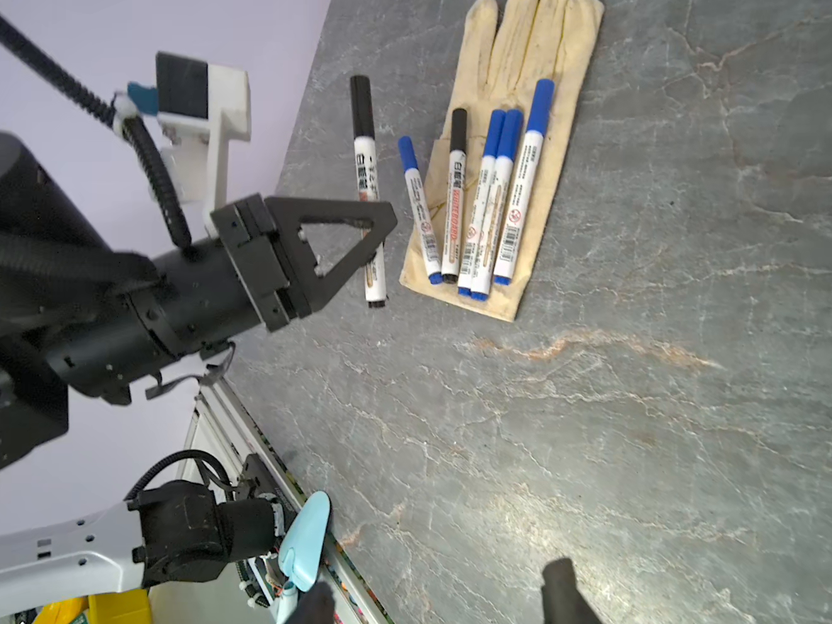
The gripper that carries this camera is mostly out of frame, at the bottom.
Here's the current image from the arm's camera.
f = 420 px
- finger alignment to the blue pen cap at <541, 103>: 0.075 meters to the right, 0.107 meters up
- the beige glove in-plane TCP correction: 0.081 meters to the right, 0.147 meters up
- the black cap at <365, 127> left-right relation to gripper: left
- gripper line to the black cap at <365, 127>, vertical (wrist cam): 0.093 meters up
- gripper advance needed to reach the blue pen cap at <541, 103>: 0.285 meters
